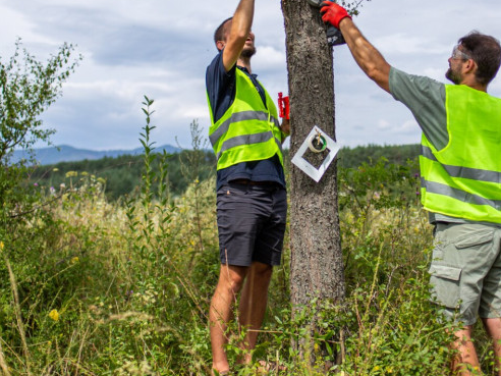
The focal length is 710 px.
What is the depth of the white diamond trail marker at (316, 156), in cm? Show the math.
Opposite edges: (329, 136), (304, 172)
Actual size across the line of sight: about 26.1 cm
Size in pixels = sqrt((329 - 304)^2 + (172 - 136)^2) = 44 px
Distance = focal length * actual size / size in pixels = 710 * 26.1 / 44 = 421.2 cm
